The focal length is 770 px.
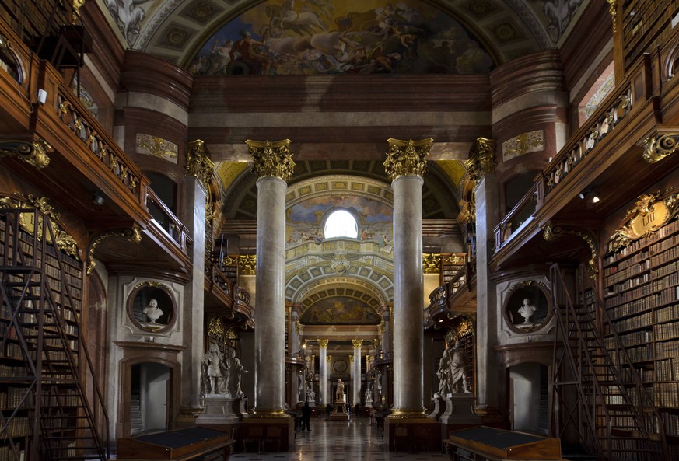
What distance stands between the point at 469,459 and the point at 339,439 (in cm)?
1163

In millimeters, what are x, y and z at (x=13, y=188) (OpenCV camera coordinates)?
(-4335, -559, 10180)

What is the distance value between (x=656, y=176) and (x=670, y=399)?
287cm

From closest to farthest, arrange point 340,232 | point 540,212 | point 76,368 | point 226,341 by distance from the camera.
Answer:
point 76,368, point 540,212, point 226,341, point 340,232

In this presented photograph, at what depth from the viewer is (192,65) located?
19000 millimetres

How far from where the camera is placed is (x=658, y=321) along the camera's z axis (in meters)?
9.98

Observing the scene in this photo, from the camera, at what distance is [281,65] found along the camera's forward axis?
1941cm

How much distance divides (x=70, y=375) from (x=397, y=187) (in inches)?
362

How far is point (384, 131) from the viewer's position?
61.4ft

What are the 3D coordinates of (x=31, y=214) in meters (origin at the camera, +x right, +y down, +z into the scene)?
(-4.41, -0.23, 10.97)

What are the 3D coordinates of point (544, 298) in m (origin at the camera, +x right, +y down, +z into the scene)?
(4.62, 1.55, 17.28)

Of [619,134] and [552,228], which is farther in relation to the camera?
[552,228]

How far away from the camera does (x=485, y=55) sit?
18953mm

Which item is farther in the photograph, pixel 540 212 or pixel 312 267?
pixel 312 267

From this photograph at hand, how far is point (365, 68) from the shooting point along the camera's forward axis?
19328mm

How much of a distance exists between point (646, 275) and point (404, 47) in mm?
10561

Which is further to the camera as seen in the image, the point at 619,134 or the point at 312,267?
the point at 312,267

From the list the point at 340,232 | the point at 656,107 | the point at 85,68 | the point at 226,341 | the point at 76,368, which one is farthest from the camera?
the point at 340,232

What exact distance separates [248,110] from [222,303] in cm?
653

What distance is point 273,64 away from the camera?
63.6 ft

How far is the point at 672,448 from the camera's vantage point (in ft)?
32.1

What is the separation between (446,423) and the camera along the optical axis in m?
16.1

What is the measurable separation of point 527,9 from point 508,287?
6566 millimetres
